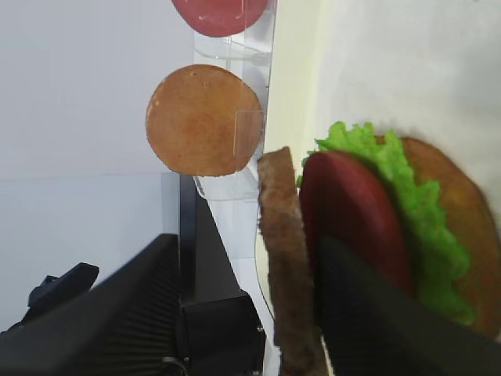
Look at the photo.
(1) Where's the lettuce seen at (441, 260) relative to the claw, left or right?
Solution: Right.
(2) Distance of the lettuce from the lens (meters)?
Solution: 0.115 m.
